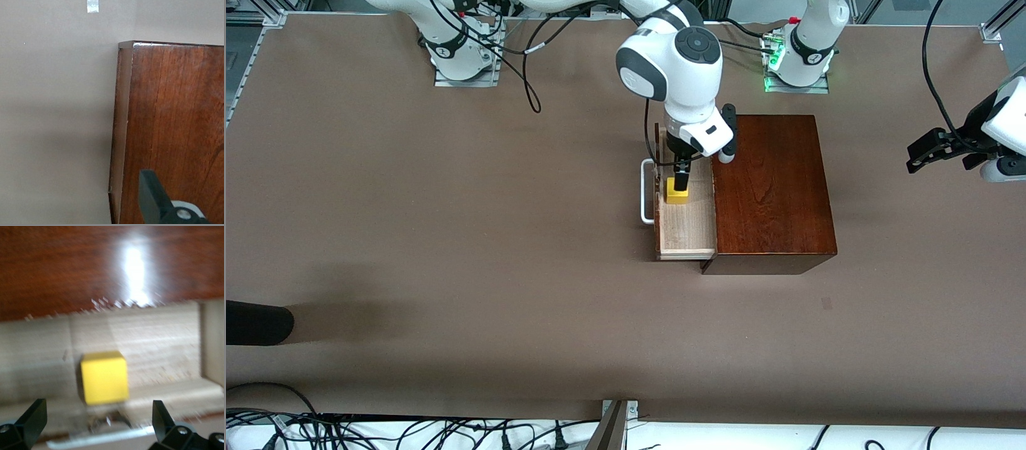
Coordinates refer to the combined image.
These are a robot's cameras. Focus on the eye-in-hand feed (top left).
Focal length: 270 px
Q: lateral offset of the box at 207,137 from the end effector's fingertips.
Answer:
7.5 inches right
Ignoring left-right and up-down, how far ahead of the fingers along the gripper's pointing direction is the box at 207,137?
Answer:
8.1 inches
